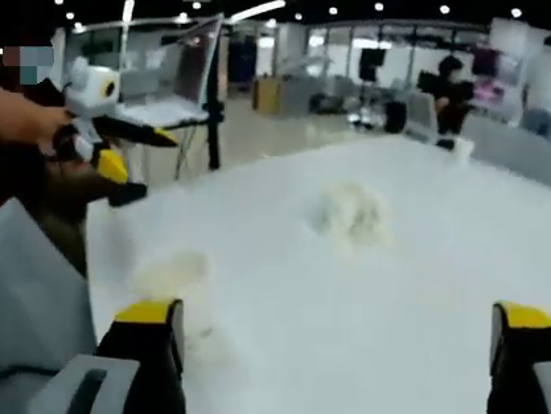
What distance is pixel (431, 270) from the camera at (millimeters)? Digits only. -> 367
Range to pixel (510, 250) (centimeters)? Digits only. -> 37.9
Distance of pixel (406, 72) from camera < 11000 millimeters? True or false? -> True
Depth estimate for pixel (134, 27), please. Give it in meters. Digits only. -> 4.521
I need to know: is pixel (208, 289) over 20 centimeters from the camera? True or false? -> True
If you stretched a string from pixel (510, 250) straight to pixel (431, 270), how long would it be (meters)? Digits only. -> 0.196
